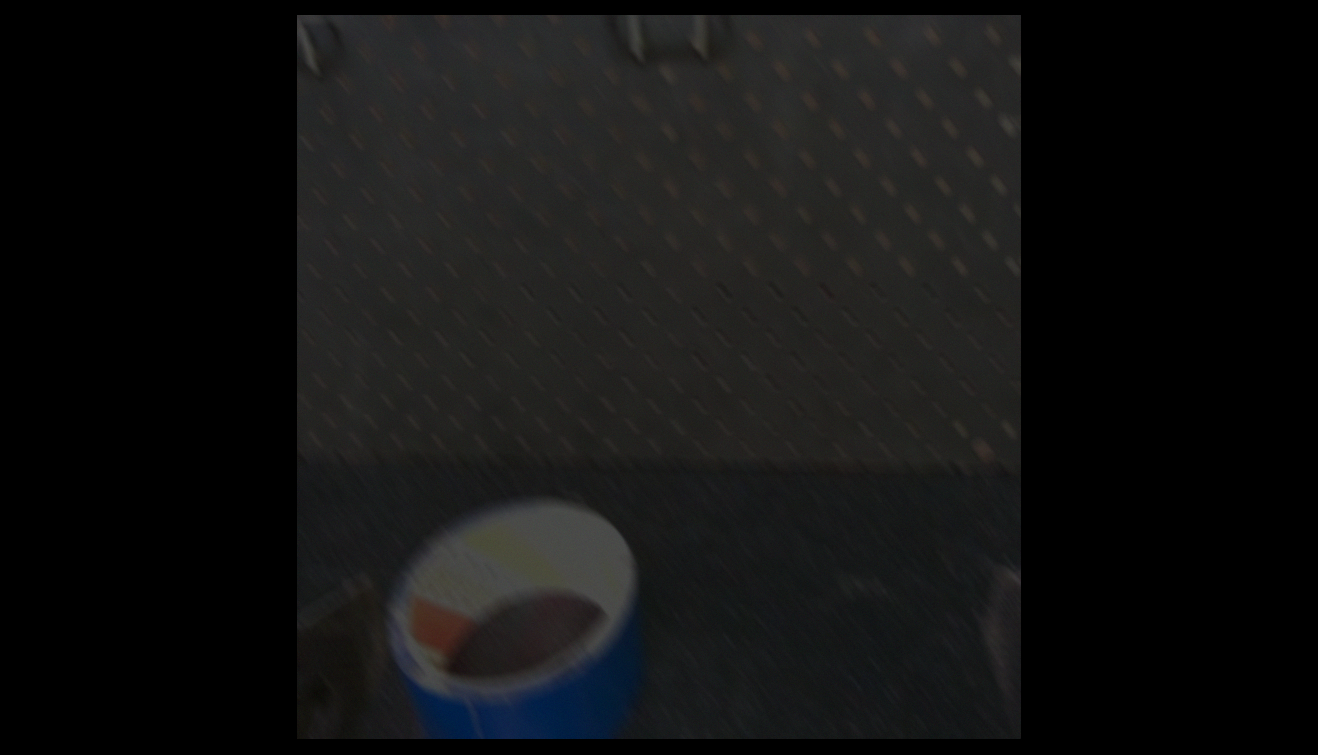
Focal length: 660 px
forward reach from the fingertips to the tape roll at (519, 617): 132 millimetres
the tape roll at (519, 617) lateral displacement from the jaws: 76 millimetres to the left
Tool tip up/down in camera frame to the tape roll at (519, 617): down
